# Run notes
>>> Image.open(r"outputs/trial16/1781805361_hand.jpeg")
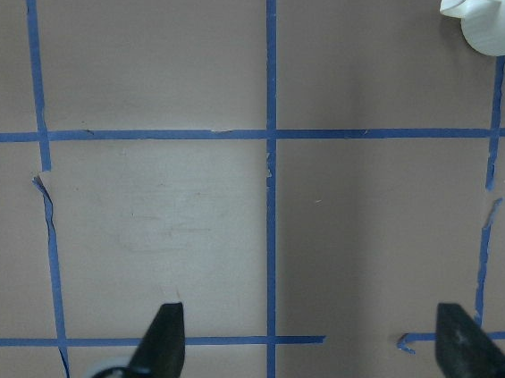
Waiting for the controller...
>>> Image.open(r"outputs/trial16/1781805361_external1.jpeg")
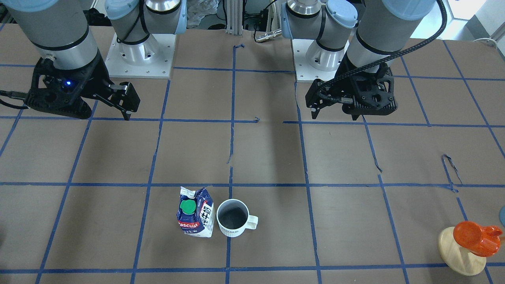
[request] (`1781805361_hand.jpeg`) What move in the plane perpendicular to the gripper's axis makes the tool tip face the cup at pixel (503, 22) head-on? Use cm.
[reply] right by 17.7, up by 15.4
